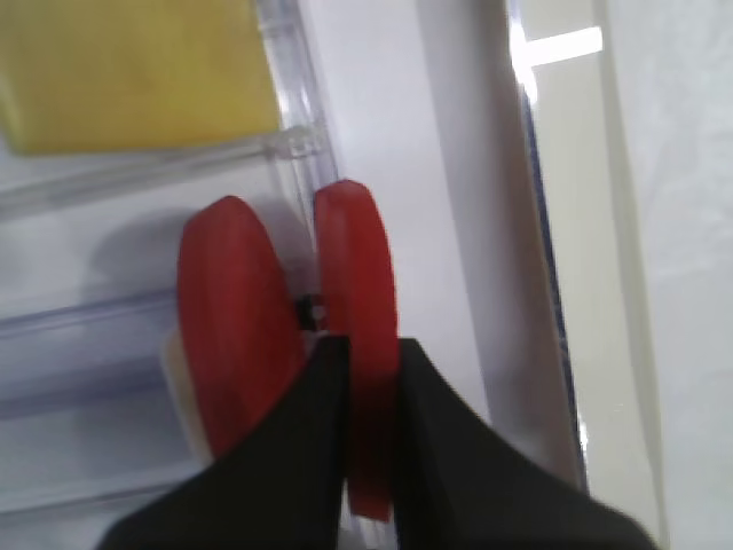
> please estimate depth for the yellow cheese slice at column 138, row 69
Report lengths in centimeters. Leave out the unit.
11
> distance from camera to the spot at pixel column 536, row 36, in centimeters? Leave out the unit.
17
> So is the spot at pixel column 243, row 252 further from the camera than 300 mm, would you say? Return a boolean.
false
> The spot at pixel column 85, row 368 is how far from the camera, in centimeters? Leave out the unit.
20
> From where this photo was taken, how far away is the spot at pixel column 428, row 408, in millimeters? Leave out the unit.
87
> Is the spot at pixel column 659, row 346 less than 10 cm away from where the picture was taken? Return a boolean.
false
